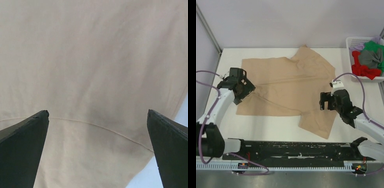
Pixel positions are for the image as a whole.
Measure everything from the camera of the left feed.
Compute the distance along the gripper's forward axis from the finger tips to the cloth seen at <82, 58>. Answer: ~0.096 meters
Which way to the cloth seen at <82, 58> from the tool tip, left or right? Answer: Left
